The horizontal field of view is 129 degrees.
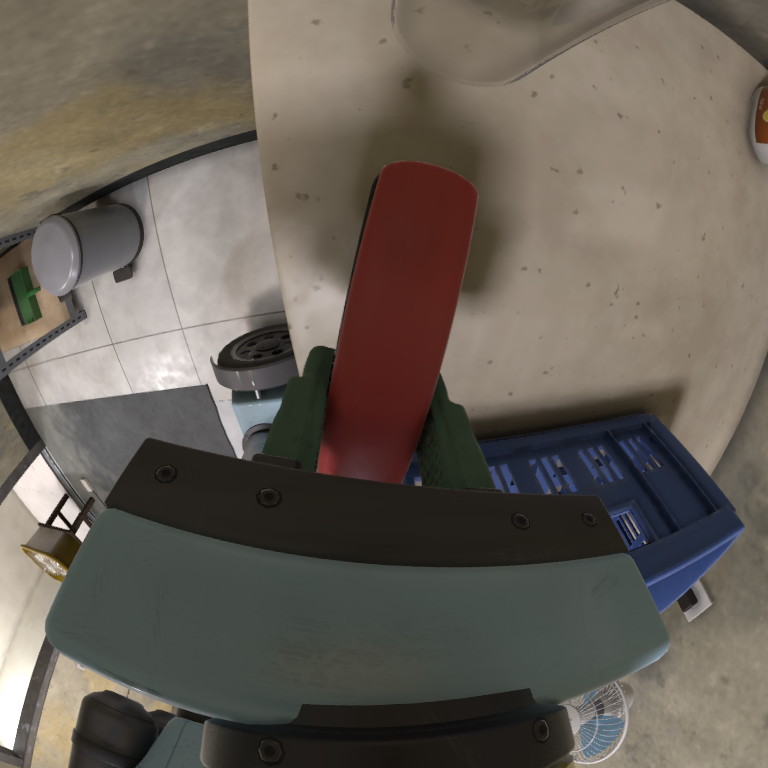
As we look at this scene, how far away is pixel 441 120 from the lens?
163 mm

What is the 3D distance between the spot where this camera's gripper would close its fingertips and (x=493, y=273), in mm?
124

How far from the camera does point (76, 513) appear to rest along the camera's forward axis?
1.781m

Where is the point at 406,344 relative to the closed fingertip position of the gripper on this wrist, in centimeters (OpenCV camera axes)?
(1.2, -0.8, -4.8)

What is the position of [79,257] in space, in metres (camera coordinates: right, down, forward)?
(-0.850, -0.353, 0.636)

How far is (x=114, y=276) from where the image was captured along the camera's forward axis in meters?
0.958

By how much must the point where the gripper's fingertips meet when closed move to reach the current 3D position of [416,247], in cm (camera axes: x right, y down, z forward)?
(1.5, -3.7, -5.6)

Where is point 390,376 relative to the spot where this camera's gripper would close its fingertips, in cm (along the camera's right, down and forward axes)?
(0.7, 0.2, -4.5)

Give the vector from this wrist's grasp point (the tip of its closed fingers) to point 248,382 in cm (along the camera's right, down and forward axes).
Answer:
(-35.8, 0.0, 71.4)

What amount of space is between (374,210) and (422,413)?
2.69 inches

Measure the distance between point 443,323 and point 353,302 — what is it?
1.13 inches

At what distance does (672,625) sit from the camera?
1.304ft

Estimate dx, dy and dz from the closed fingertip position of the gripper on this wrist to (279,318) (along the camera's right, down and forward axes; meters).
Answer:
(-0.363, -0.226, 0.995)

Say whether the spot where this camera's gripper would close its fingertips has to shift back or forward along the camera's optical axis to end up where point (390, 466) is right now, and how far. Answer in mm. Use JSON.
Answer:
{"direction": "back", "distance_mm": 30}

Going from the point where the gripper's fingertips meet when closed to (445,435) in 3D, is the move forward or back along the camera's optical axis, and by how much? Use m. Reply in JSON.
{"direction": "back", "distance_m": 0.045}

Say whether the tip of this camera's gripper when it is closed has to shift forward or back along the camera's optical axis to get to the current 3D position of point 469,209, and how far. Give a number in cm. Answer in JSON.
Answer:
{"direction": "back", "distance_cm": 5.7}

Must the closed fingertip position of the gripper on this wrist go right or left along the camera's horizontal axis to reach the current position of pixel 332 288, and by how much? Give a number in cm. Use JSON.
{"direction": "left", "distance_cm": 2.9}

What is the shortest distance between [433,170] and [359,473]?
0.352 feet

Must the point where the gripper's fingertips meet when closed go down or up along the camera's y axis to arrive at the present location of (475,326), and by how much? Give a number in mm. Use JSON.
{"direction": "up", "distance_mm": 37}

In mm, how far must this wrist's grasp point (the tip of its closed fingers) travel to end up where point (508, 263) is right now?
133
